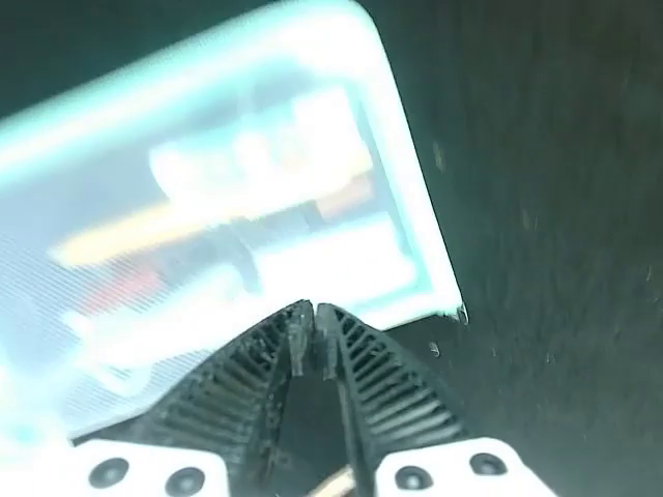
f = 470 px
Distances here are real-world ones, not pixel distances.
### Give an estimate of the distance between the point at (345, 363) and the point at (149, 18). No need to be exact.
176 millimetres

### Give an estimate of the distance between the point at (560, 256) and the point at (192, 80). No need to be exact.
193 millimetres

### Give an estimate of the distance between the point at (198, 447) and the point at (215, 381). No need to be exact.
18 millimetres

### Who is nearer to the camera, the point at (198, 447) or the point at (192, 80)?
the point at (198, 447)

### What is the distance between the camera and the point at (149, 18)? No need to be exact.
199 millimetres

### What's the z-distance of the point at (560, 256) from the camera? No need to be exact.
232 millimetres

